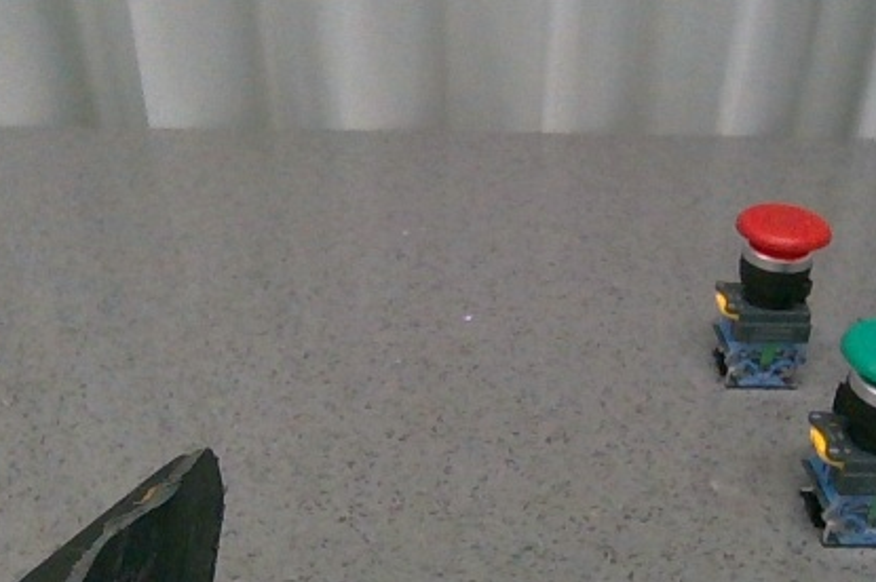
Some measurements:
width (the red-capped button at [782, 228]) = 3.6 cm
